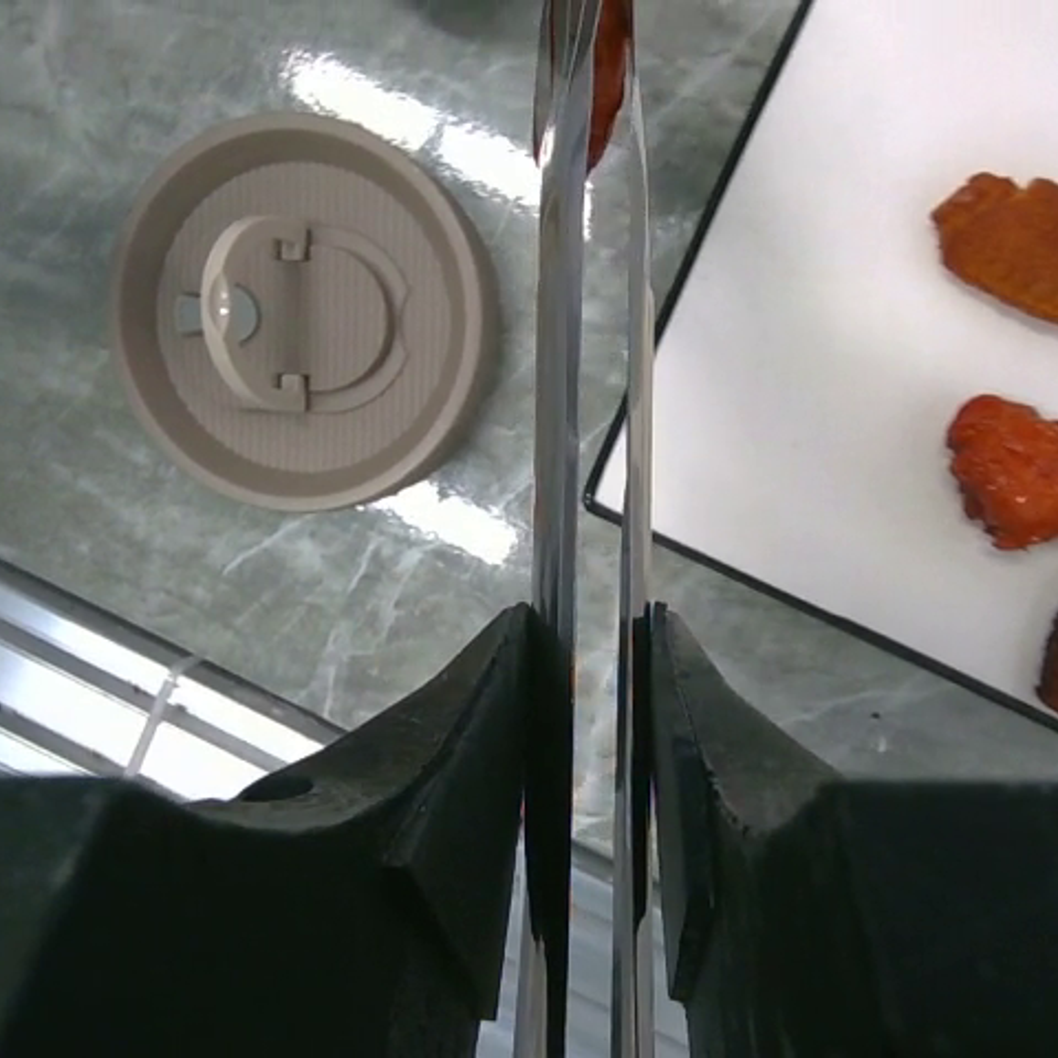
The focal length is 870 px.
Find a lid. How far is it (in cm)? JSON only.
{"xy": [307, 298], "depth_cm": 25.2}
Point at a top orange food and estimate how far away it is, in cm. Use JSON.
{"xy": [1041, 247], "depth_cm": 22.9}
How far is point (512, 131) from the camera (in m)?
0.257
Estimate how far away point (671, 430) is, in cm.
24.4
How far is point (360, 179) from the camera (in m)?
0.251
